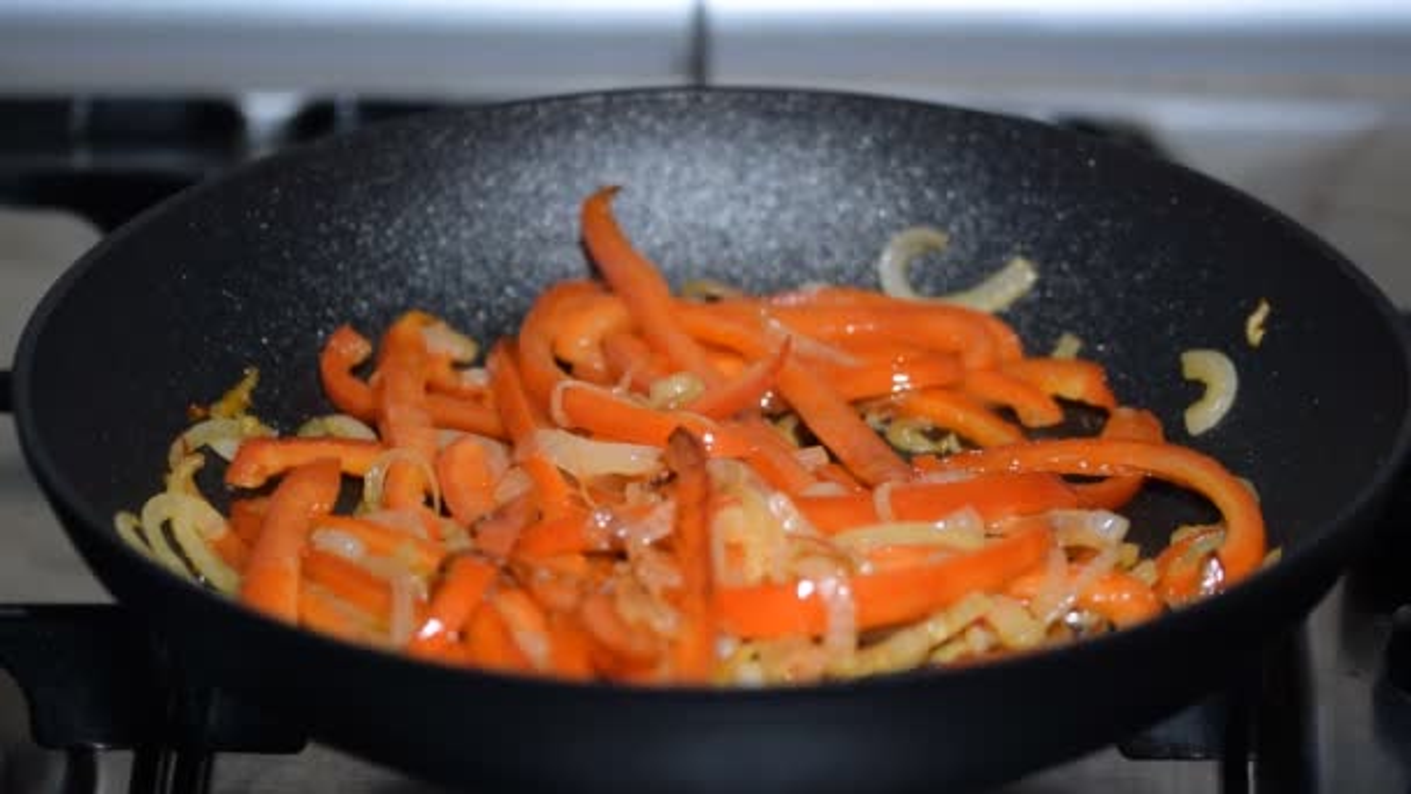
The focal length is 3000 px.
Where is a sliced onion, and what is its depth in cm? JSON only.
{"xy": [917, 535], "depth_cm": 57.7}
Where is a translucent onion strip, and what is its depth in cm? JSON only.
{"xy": [973, 296], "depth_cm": 68.5}
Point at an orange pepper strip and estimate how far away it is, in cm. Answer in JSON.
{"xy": [883, 590], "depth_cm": 55.0}
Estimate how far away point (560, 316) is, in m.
0.666
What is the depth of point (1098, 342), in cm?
67.9
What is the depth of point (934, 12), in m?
0.868
